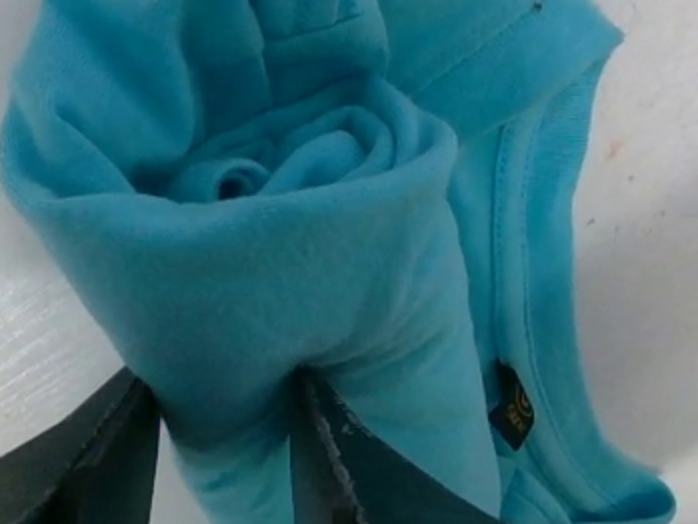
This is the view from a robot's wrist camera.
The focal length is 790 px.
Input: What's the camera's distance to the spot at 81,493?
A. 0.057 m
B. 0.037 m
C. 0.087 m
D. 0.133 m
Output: C. 0.087 m
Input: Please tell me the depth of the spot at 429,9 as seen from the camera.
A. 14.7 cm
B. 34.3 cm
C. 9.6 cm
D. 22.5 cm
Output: A. 14.7 cm
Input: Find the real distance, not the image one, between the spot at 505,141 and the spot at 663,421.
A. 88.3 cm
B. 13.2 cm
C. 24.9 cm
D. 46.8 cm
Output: B. 13.2 cm
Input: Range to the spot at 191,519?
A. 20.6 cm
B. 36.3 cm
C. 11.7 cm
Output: A. 20.6 cm
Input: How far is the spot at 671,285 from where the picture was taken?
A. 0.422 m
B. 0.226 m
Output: B. 0.226 m
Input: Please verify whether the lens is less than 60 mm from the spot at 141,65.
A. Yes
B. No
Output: B. No
